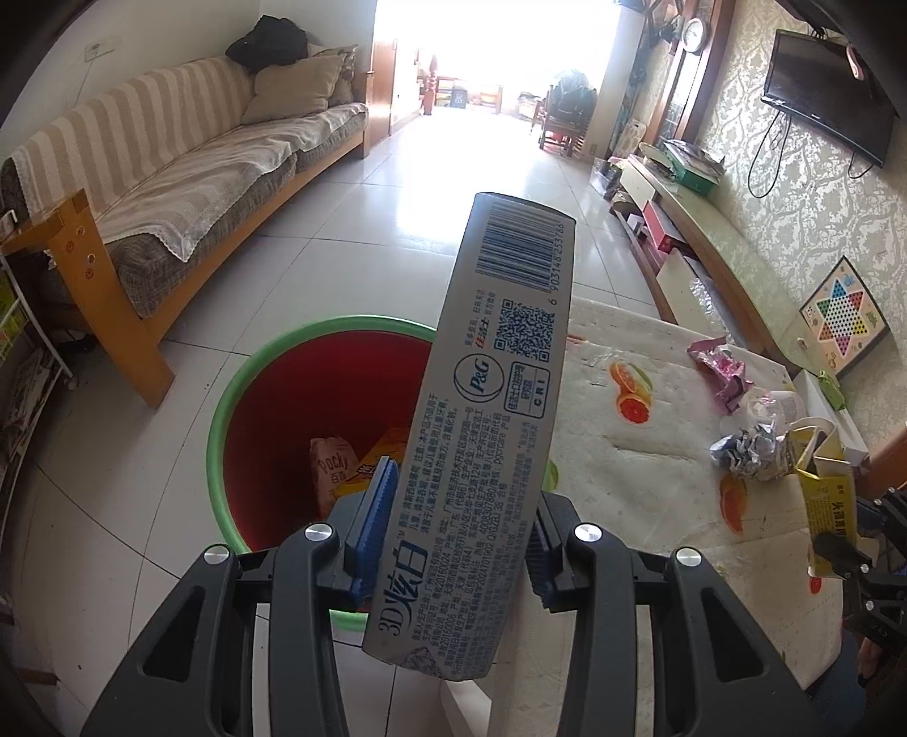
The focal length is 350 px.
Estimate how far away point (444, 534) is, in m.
0.080
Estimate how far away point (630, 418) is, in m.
0.305
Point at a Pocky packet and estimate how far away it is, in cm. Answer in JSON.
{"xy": [335, 471], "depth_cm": 33.7}
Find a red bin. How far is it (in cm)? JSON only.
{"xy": [267, 397], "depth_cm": 26.0}
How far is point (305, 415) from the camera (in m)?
0.320
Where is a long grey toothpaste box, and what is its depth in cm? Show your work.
Position in the image: (499, 409)
Edges: (412, 422), (548, 454)
Apparent size = √((548 - 412)² + (454 - 422)²) = 140 px
Physical size ≈ 3.6 cm
Distance = focal length · physical size / apparent size = 350 · 3.6 / 140 = 9.0 cm
